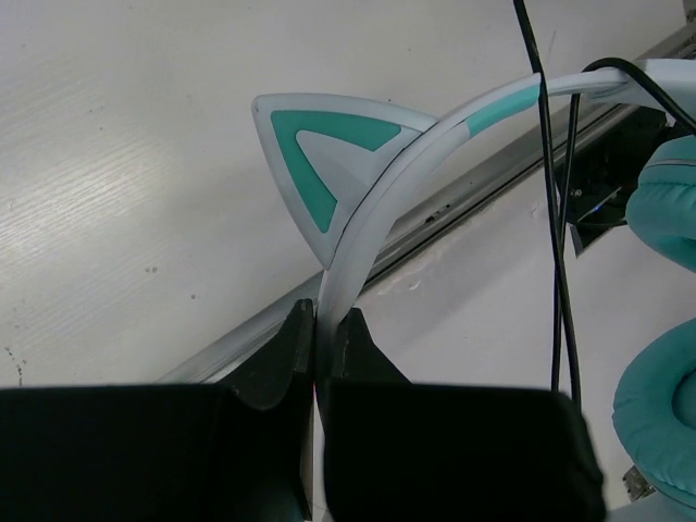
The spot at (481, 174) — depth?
From the lens, the spot at (481, 174) is about 18.3 inches away.
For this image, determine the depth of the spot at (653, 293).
In camera coordinates, the spot at (653, 293) has a depth of 24.2 inches.
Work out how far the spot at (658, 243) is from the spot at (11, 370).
Between the spot at (658, 243) and the spot at (11, 370), the distance is 16.5 inches.
